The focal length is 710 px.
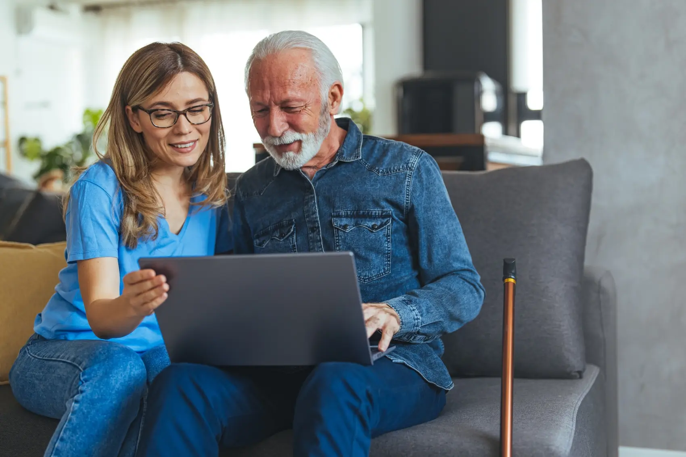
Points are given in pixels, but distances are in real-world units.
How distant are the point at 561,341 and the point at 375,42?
4.48 metres

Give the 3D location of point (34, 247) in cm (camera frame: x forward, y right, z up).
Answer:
(187, -82, -5)

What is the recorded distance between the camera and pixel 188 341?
1.20 meters

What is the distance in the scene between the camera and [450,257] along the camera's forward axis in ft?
4.63

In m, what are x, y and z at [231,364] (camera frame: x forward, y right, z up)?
(1.24, -0.20, -0.24)

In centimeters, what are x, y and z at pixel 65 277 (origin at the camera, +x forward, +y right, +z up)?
(149, -58, -10)

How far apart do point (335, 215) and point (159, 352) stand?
458 mm

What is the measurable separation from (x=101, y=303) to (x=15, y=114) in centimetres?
668

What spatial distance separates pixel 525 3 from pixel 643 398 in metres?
5.01

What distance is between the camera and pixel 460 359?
5.38 ft

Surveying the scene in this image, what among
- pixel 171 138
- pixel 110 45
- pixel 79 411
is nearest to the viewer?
pixel 79 411

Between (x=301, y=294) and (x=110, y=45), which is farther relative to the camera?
(x=110, y=45)

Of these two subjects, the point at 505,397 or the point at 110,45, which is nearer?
the point at 505,397

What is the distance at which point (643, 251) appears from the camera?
1.89 meters

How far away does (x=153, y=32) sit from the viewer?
7.81 meters

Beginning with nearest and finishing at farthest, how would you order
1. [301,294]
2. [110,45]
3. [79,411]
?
1. [301,294]
2. [79,411]
3. [110,45]

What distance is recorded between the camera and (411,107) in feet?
17.1

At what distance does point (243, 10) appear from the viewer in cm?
739

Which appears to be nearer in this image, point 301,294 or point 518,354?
point 301,294

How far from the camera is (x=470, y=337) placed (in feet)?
5.34

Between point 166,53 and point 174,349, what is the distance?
2.04 feet

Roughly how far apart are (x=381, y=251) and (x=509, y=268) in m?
0.30

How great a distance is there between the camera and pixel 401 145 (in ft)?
4.99
